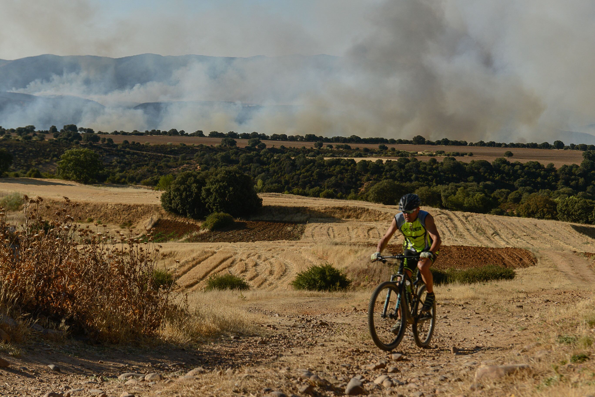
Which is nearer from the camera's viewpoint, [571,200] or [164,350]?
[164,350]

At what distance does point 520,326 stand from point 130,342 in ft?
20.3

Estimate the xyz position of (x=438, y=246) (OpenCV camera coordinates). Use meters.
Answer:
(1.90, 0.64, 5.95)

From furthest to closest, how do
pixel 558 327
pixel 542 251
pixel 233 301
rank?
pixel 542 251 > pixel 233 301 > pixel 558 327

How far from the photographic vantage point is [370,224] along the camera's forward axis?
41.6m

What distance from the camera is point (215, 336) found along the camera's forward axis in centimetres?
721

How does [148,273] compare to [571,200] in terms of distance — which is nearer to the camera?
[148,273]

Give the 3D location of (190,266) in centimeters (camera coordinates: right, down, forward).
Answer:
(-627, 396, 2583)

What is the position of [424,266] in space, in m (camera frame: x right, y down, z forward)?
(1.68, 0.90, 5.85)

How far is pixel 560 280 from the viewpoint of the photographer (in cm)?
1661

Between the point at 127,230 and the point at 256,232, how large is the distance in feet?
41.2

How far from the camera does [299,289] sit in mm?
19141

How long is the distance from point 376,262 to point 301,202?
29137mm

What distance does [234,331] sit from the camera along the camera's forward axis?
769 cm

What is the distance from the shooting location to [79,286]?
6.58 m

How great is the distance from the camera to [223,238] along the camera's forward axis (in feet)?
124

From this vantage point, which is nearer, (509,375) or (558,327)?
(509,375)

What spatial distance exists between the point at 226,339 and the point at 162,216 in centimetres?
3956

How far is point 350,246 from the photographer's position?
27.6 m

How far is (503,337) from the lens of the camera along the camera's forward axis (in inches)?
264

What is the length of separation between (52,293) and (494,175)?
83345 millimetres

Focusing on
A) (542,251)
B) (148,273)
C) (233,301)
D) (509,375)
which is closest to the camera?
(509,375)

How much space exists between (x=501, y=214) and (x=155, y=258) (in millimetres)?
56727
